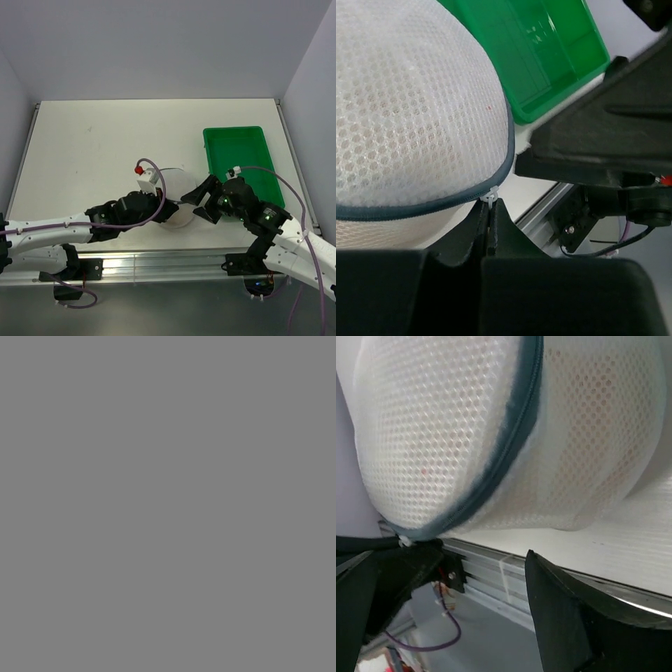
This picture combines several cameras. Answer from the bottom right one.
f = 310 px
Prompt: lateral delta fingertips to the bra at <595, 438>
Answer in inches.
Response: right: 2.6 in

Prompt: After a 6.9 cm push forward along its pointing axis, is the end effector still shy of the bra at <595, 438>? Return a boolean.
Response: false

